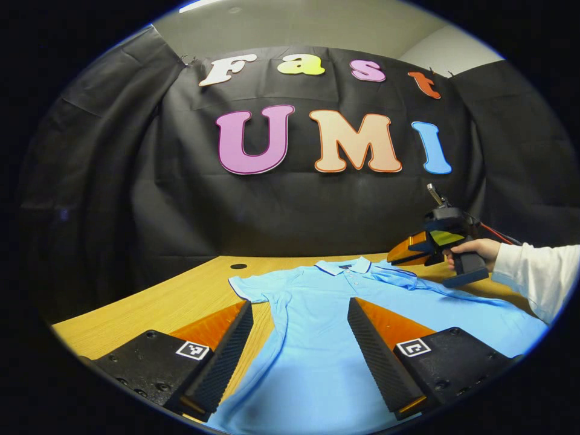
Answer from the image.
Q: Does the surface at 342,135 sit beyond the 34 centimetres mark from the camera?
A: Yep.
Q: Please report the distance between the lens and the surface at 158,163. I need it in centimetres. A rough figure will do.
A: 66 centimetres.
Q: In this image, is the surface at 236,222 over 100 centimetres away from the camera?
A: Nope.
